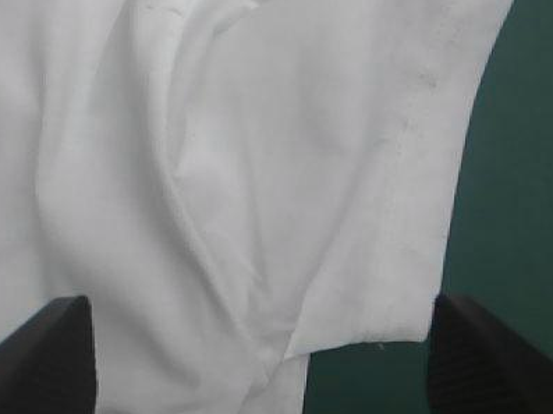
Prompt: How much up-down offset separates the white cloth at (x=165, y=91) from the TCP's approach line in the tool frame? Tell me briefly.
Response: I'd say 19 mm up.

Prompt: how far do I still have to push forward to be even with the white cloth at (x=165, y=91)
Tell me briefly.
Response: Looks like 105 mm.

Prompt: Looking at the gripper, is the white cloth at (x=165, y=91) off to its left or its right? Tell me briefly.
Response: Left, judging by the image.

